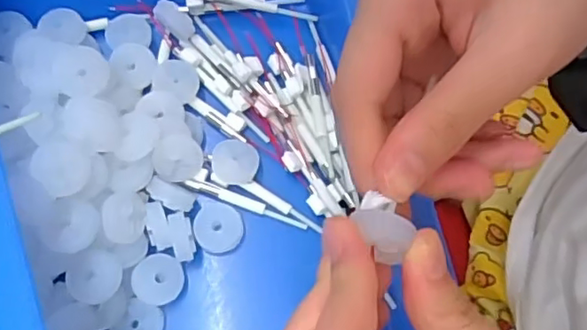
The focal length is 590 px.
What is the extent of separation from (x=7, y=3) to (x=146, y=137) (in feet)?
0.318

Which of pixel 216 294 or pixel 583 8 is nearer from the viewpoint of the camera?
pixel 583 8

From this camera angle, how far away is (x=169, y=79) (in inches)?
10.71

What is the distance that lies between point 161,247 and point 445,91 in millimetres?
136

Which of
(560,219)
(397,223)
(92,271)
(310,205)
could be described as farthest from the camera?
(560,219)

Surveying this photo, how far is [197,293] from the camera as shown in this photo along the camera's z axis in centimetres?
24.9

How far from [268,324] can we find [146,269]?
0.056 metres

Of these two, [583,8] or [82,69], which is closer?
[583,8]

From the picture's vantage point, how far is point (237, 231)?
10.05 inches

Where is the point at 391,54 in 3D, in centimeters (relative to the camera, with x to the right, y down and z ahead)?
(2.8, -3.2, 17.1)

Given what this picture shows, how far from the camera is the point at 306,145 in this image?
26.4 cm

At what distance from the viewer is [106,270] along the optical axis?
0.761ft

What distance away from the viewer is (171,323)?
9.61 inches

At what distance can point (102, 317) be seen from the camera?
23.2 centimetres

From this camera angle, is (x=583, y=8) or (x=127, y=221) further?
(x=127, y=221)

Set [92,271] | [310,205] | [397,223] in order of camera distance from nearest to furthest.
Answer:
[397,223] < [92,271] < [310,205]

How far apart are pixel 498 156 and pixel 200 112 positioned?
0.462 ft

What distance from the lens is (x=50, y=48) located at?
0.249 metres

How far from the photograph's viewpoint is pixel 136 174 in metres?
0.244

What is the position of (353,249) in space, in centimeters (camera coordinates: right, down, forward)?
(1.6, 2.2, 15.7)

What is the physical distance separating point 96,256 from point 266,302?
0.238ft

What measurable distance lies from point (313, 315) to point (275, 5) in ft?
0.560

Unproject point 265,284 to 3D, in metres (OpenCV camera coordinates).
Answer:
(-0.012, 0.051, 0.254)
